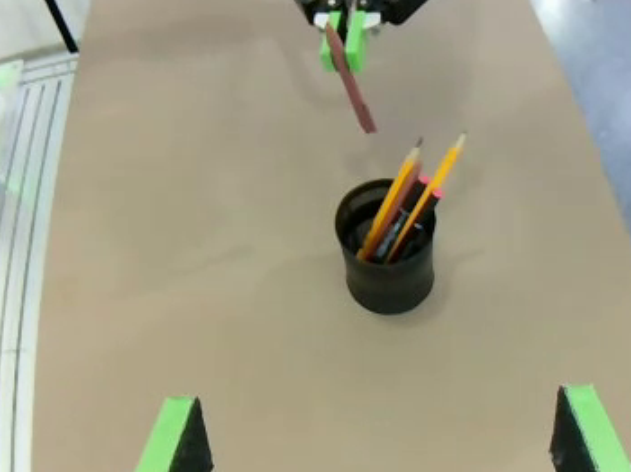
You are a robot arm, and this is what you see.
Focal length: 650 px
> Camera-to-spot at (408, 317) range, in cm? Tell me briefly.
58.5 centimetres from the camera.
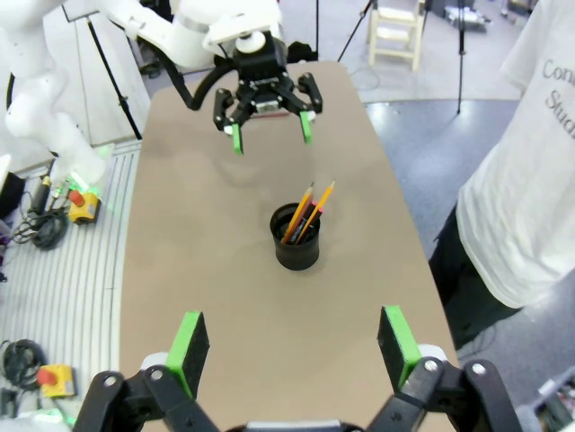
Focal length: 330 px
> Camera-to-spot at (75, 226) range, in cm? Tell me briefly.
84.8 centimetres from the camera.
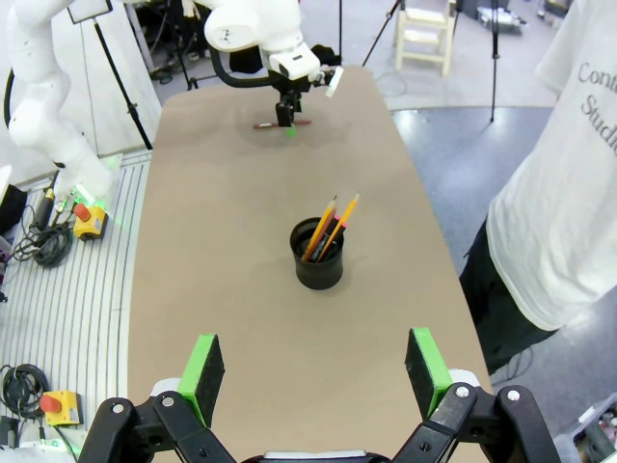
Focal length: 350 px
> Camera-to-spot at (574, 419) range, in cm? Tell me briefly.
112.0 centimetres from the camera.
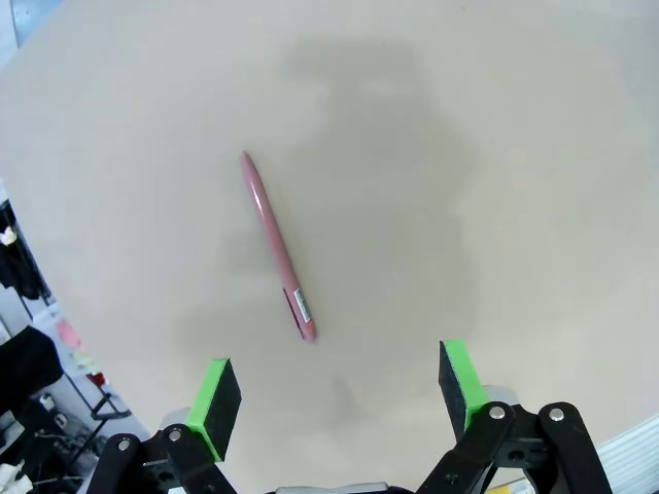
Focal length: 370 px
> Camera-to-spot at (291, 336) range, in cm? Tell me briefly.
27.6 centimetres from the camera.
